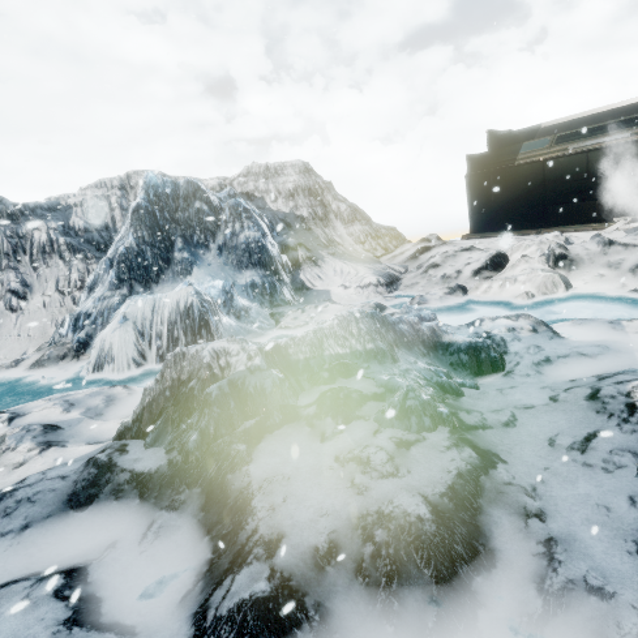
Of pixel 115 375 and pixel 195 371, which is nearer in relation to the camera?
pixel 195 371

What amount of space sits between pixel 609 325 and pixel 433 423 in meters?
4.96

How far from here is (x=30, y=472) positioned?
17.0 feet

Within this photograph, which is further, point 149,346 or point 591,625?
point 149,346

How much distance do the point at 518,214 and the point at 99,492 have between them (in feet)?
56.3

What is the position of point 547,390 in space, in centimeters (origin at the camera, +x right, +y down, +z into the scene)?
(274, 84, 488)

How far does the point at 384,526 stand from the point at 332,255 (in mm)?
13698

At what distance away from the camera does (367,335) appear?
5547 mm

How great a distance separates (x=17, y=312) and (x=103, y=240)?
4039 mm

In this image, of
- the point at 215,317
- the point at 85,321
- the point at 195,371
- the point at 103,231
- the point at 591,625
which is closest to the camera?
the point at 591,625

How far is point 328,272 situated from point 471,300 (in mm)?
5611

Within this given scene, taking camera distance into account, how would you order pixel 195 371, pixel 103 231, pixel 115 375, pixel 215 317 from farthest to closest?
pixel 103 231
pixel 215 317
pixel 115 375
pixel 195 371

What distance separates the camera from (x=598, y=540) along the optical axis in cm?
280

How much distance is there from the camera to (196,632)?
280cm

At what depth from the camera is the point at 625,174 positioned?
13159mm

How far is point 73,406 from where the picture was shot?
7.02m

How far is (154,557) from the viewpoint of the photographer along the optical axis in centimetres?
364

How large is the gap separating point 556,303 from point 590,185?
7.64 metres

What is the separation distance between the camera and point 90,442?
5754 millimetres

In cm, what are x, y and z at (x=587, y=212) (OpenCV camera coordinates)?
(996, -397, 1444)

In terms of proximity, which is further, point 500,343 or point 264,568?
point 500,343

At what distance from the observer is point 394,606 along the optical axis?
2.75m

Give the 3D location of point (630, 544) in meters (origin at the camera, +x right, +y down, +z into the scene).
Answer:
(2.03, 1.45, 2.70)
